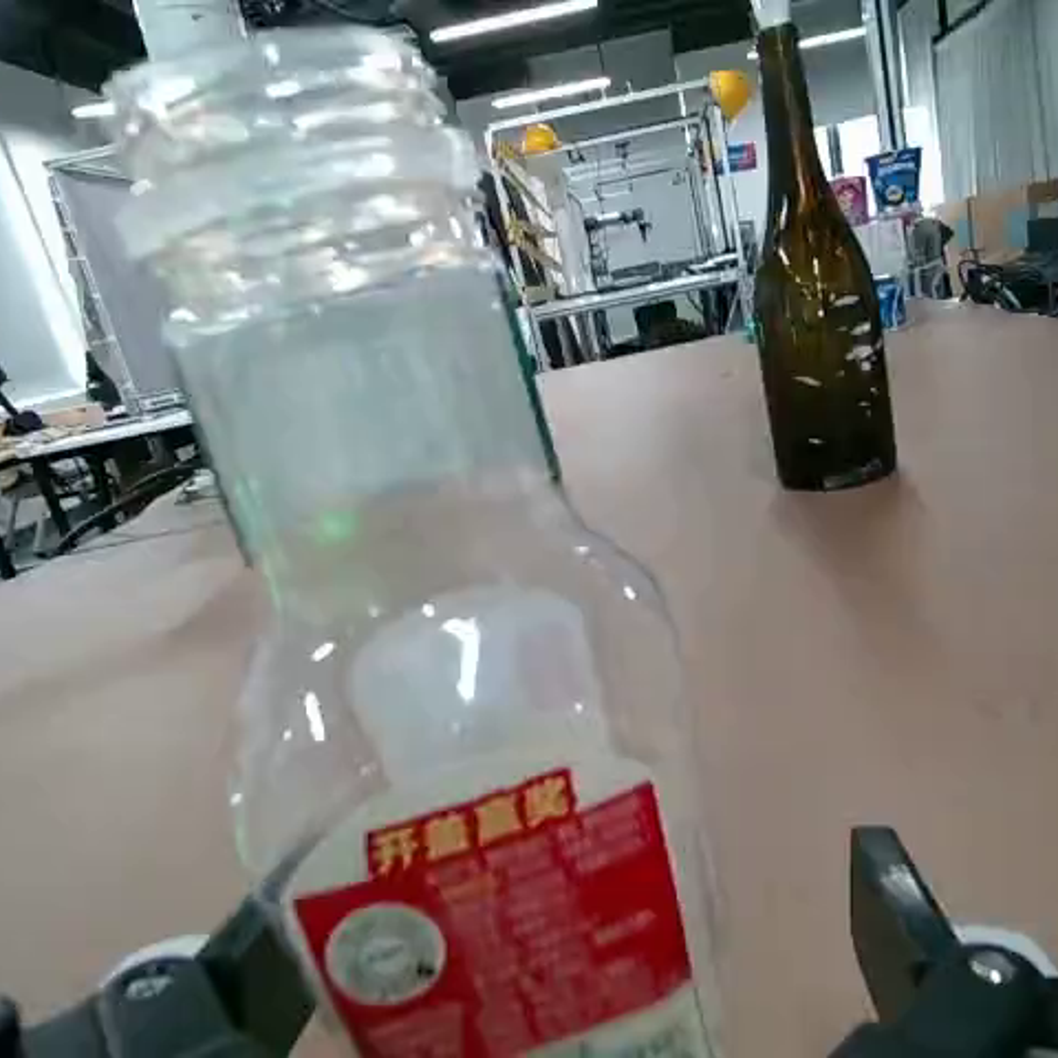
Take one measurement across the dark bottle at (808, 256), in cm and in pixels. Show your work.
Physical span ≈ 6.6 cm
Edges: (760, 262), (861, 251)
Apparent span = √((861 - 760)² + (262 - 251)²) = 102 px
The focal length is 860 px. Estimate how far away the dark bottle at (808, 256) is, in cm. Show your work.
Distance from the camera = focal length × physical span / apparent span = 860 × 6.6 / 102 = 55.6 cm
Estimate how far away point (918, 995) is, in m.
0.09
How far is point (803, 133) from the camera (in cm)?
54.2
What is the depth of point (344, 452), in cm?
9.4
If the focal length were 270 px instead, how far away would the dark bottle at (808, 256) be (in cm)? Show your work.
Distance from the camera = focal length × physical span / apparent span = 270 × 6.6 / 102 = 17.5 cm
